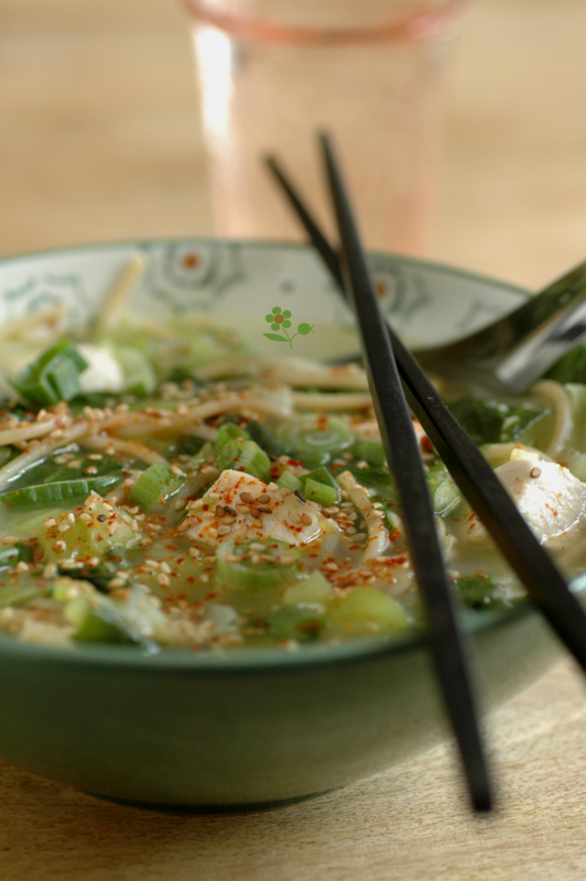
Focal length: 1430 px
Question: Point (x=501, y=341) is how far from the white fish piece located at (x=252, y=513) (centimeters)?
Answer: 14.4 centimetres.

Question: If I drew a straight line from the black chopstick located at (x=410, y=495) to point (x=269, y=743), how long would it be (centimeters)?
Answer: 6.7 centimetres.

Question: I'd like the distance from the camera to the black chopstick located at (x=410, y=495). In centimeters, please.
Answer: 34.2 centimetres.

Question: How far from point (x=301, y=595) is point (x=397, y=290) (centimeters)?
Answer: 23.0 centimetres.

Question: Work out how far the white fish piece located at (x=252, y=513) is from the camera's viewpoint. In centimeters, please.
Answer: 41.4 centimetres.

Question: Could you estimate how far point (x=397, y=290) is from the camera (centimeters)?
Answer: 58.0 centimetres.

